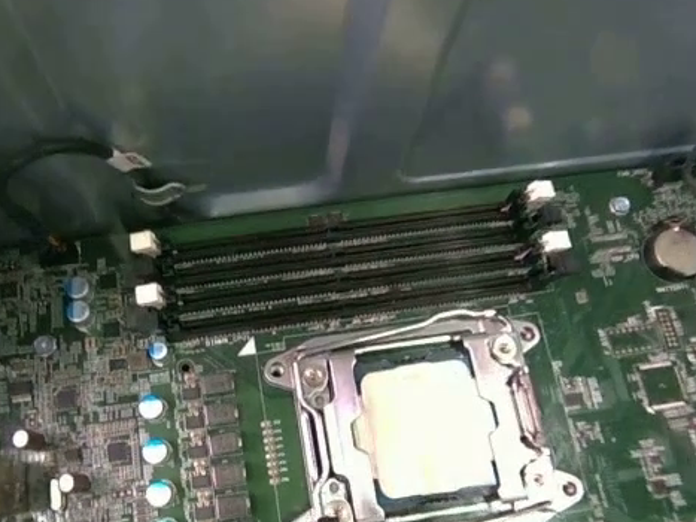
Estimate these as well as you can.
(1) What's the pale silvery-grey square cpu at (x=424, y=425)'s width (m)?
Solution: 0.048 m
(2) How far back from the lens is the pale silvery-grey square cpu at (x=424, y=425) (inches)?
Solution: 7.9 in
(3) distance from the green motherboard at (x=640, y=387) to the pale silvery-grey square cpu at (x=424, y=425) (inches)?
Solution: 3.4 in
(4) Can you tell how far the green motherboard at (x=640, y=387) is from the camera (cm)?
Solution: 21.5 cm
